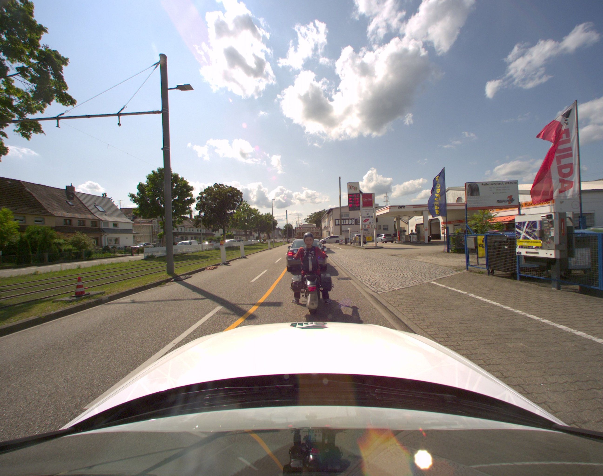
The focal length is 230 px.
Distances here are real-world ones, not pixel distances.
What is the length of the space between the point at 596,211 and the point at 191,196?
40381 millimetres

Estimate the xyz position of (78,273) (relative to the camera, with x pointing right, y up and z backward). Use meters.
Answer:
(-12.66, -2.04, -12.60)

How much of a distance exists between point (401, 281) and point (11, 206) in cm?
4265

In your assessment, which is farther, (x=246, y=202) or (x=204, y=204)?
(x=246, y=202)

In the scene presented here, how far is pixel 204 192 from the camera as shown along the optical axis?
131 feet

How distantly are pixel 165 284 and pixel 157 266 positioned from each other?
754 centimetres

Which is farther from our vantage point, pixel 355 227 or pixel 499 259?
pixel 355 227

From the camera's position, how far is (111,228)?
38487 millimetres

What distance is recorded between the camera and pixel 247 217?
193ft

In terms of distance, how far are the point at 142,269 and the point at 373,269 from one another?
1351 cm

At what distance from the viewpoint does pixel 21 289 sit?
8467 millimetres

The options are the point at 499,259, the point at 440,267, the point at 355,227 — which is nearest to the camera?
the point at 499,259

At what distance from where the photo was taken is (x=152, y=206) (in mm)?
22835

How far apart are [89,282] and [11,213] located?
78.4ft

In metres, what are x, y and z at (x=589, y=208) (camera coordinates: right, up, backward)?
(25.55, 2.50, -20.32)

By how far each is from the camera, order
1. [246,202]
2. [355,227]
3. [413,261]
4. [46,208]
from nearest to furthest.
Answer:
[413,261] < [46,208] < [355,227] < [246,202]

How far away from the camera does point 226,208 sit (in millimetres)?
38782

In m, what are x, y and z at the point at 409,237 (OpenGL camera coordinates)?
(15.71, -0.16, -34.25)

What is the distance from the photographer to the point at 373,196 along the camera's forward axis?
2557 centimetres

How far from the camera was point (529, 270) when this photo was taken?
699cm

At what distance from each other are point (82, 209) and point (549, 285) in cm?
5136

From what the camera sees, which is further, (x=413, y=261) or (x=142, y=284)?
(x=413, y=261)

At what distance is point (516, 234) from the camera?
19.4 feet
